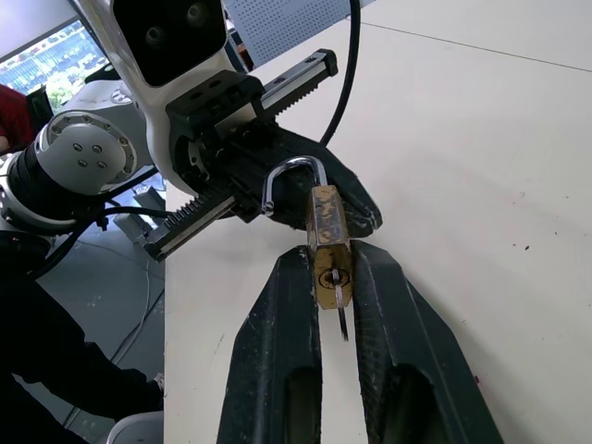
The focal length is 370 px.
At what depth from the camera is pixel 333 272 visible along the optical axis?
0.090 metres

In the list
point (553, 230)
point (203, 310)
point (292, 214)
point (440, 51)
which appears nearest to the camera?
point (292, 214)

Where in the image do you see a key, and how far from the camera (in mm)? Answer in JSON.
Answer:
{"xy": [341, 304], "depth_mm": 92}

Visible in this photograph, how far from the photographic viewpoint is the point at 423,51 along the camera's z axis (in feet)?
1.331

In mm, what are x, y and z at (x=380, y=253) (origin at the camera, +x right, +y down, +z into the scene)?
(21, 8, 86)

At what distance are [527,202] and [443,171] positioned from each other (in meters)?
0.060

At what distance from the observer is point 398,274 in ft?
0.253

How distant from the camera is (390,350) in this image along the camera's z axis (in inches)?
2.42

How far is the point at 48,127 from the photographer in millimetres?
213

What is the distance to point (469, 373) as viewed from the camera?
0.197 ft

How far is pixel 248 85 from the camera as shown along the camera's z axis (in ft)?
0.484

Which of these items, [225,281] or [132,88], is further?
[225,281]

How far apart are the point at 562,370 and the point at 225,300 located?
19.0cm

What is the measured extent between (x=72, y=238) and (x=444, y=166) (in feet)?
0.933

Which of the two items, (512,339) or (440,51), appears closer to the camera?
(512,339)

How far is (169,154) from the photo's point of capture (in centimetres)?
16.6

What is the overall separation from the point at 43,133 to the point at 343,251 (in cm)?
21.6

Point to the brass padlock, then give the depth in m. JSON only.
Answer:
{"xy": [327, 242], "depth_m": 0.089}

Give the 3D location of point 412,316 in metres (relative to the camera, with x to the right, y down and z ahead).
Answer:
(0.022, 0.018, 0.067)
